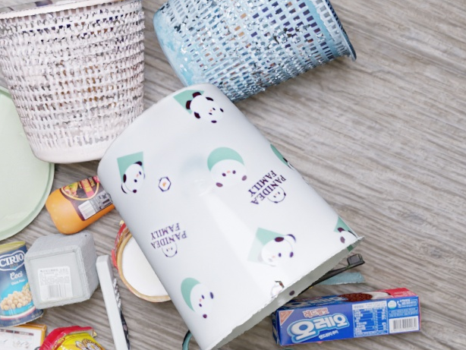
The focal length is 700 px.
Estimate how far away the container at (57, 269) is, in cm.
97.8
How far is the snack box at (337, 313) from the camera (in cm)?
101.8
